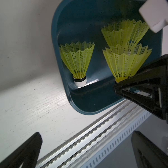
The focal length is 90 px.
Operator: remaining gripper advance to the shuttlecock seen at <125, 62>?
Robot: About 7.6 centimeters.
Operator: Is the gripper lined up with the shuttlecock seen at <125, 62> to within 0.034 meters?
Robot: Nope
